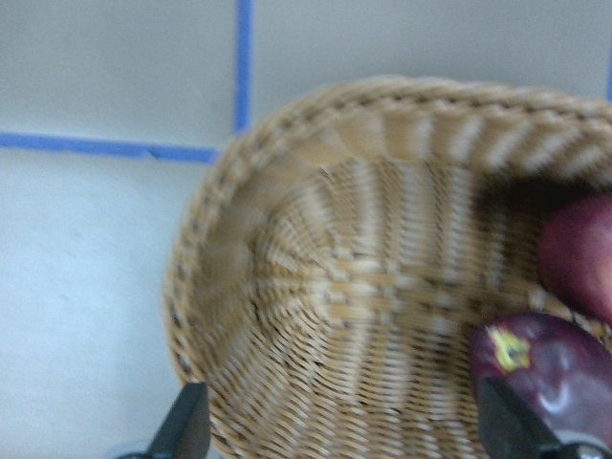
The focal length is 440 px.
For a straight-on approach to the dark purple apple at (575, 246), what lateral and vertical repositioning does the gripper need first (millimeters)? right by 130; up by 40
how far in front of the tool tip is the dark purple apple at (575, 246), along the approach
(Unit: millimeters) Digits only. 82
